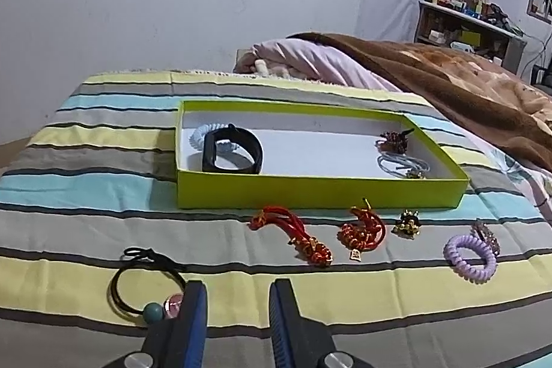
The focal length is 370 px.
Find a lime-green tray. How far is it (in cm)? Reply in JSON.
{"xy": [199, 190], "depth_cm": 27.9}
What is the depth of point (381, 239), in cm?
26.9
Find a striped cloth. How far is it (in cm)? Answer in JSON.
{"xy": [533, 342], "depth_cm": 19.0}
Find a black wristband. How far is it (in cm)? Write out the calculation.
Pixel: (229, 133)
Edges: (203, 147), (261, 149)
Size in the image = √((261 - 203)² + (149 - 147)²) = 58 px
True size ≈ 5.4 cm
Depth = focal length × true size / size in the image = 370 × 5.4 / 58 = 34.4 cm
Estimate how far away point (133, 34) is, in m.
1.274
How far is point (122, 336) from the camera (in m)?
0.188
